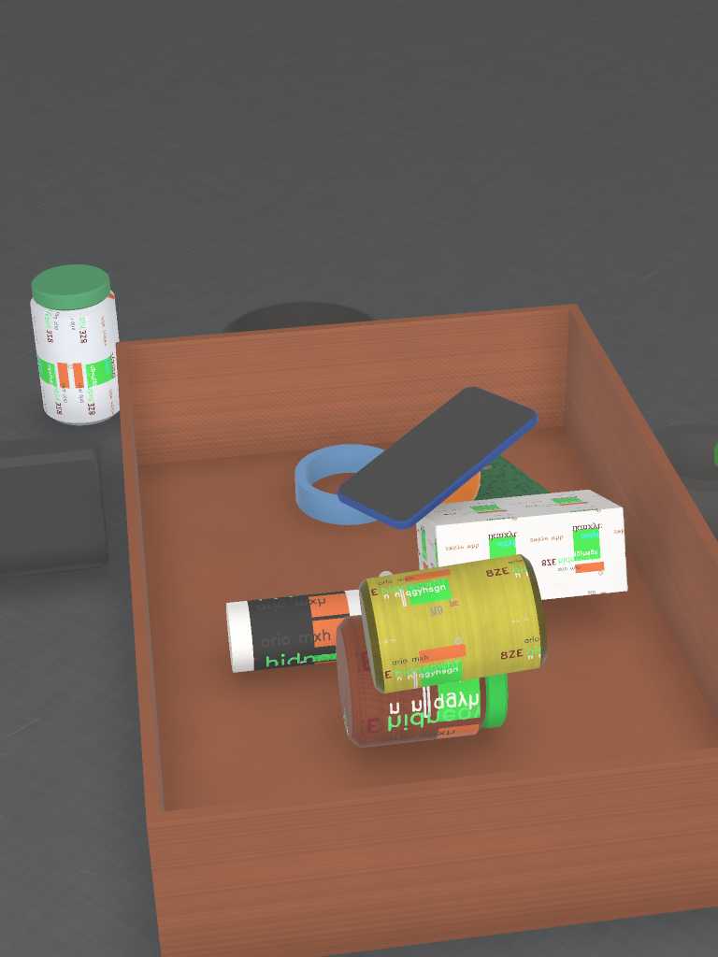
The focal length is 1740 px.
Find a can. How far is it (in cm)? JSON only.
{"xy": [452, 623], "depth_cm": 108.3}
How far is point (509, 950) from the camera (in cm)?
104.1
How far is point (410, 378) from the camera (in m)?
1.526
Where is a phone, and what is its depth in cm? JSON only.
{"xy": [437, 457], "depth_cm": 133.7}
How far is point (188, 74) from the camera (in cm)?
245.6
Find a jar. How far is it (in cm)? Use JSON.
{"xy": [76, 343], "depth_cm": 154.9}
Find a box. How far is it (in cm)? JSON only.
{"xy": [538, 530], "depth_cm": 127.1}
